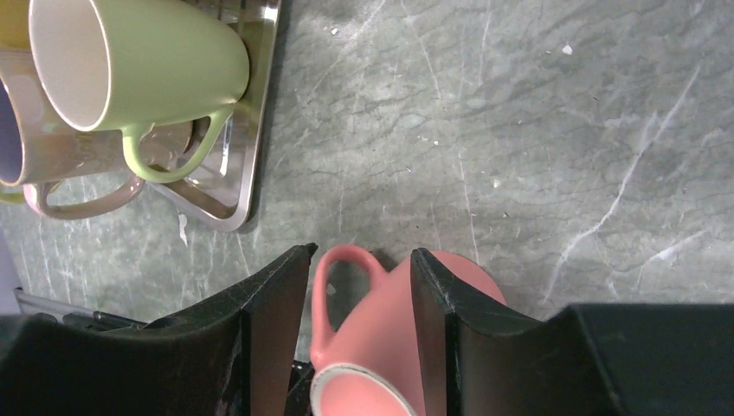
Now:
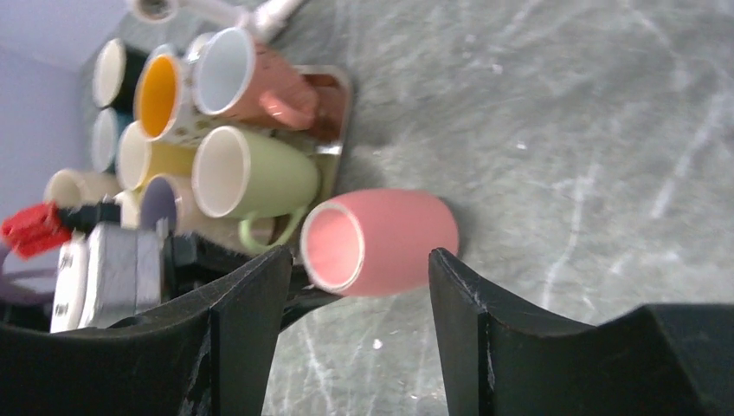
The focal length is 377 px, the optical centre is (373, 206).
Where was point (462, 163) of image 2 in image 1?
[467, 66]
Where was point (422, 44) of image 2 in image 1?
out of view
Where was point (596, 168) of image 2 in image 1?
[685, 104]
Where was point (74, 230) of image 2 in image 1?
moved
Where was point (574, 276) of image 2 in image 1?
[602, 255]
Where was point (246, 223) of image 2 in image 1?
[131, 141]
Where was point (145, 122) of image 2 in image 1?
out of view
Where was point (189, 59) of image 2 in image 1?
out of view
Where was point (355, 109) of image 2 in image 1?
out of view
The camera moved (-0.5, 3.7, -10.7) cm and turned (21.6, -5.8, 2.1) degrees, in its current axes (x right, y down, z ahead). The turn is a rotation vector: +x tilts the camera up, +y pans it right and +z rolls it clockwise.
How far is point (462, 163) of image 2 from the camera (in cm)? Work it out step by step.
Same point in image 1: (467, 66)
Lens distortion: small
Without the rotation = (467, 66) rotated by (-21.6, 5.8, -2.1) degrees = (499, 209)
Disparity in y = 209 - 163 = 46 px
Pixels from centre = 209 - 206 = 3 px
Depth = (focal length * move down - pixels from centre * move ahead) / disparity = (377 * 3.7 - 3 * (-10.7)) / 46 = (1394.9 - (-32.1)) / 46 = 1427 / 46 = 31.0 cm
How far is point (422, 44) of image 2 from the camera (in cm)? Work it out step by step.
Same point in image 1: out of view, so can't triangulate
Depth by eye ~ 34.3 cm
